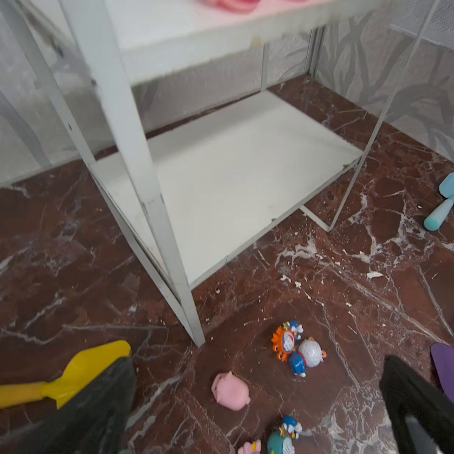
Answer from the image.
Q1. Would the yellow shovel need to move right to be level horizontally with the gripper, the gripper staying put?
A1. Yes.

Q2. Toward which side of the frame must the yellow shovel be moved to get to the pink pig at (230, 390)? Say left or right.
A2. right

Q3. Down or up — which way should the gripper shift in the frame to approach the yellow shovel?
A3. down

